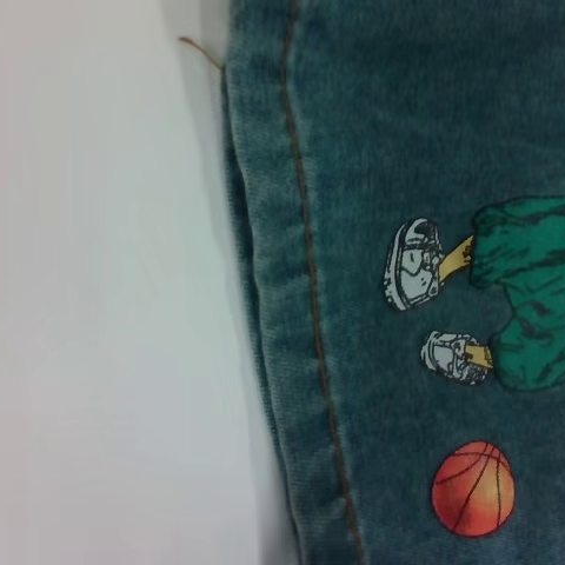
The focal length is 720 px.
Is the breadth of the basketball smaller than 48 mm?
Yes
What's the camera's distance to the basketball (mm)? Reply in plain English.
204 mm, roughly.
Compute the norm of the vector from the shorts @ (304, 296) to the basketball @ (473, 487). Answer in mm. Reply in plain English.
The distance is about 76 mm.
